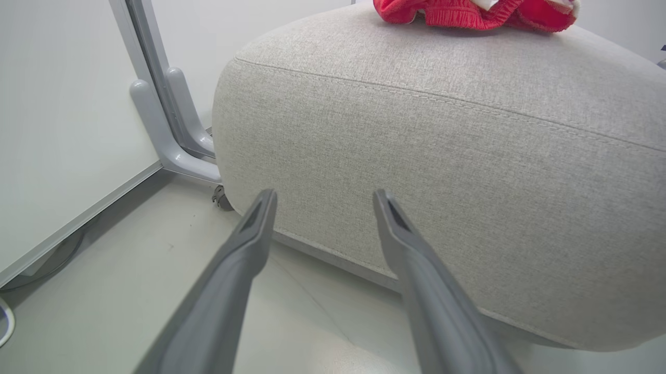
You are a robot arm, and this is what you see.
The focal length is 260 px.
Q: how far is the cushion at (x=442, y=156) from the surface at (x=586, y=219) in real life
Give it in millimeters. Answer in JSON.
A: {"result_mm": 116}
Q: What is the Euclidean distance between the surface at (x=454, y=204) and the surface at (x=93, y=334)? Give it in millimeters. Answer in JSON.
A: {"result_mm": 512}
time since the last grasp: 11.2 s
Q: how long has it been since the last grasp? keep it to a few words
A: 11.2 s
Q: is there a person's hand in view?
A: no, none in view
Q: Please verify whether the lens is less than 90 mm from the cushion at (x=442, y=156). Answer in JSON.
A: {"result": false}
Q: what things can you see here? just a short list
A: grey padded seat, red cloth, white panels, metal stand with a caster, gripper fingers
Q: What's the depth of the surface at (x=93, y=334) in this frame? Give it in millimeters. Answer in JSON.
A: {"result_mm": 344}
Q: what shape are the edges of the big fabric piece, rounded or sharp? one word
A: rounded
